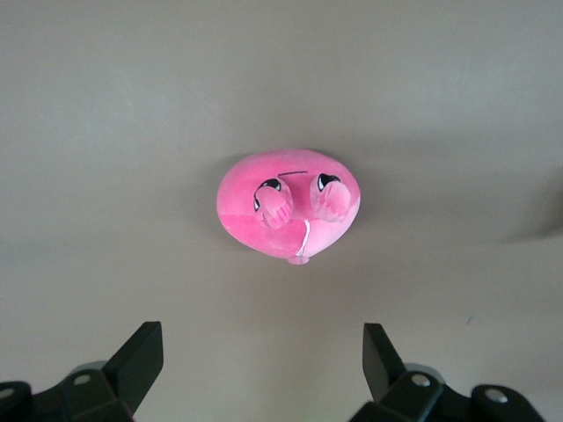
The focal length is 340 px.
**Please give the horizontal and the vertical move that line up the jaws with the pink toy at x=288, y=206. Round it.**
1 in right; 2 in up.

**How far forward is the pink toy at x=288, y=206, measured from the fingertips along where the gripper points? Round it.**
7 in.

